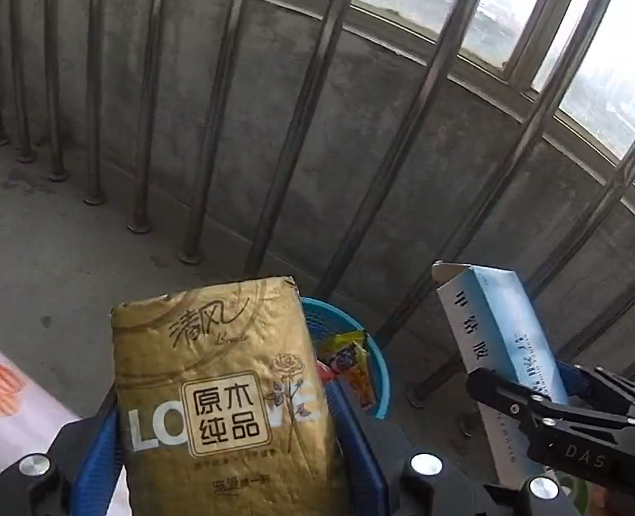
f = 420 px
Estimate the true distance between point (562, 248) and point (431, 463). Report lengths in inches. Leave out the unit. 23
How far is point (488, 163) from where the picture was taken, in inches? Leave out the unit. 26
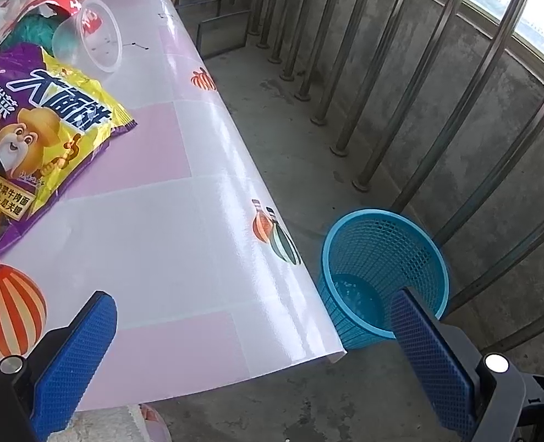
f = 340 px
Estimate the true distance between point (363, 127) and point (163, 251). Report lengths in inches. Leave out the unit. 40
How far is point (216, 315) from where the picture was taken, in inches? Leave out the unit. 7
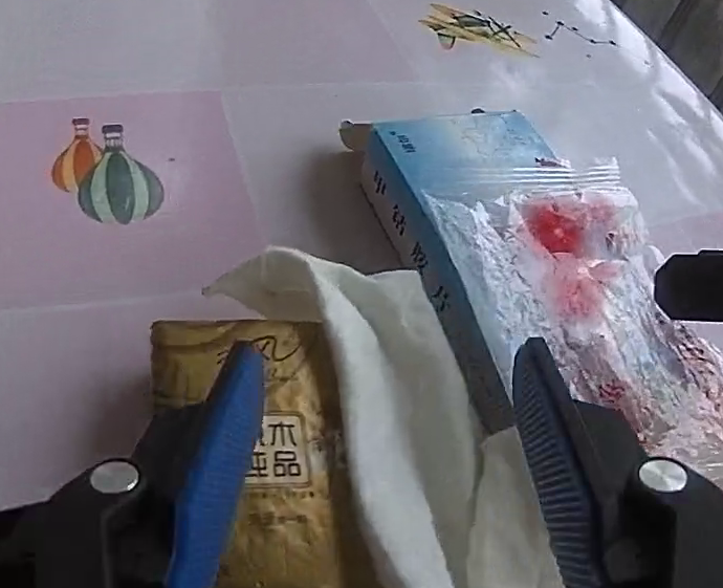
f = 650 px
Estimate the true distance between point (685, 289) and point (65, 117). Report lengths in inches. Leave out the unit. 9
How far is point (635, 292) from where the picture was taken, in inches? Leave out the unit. 8
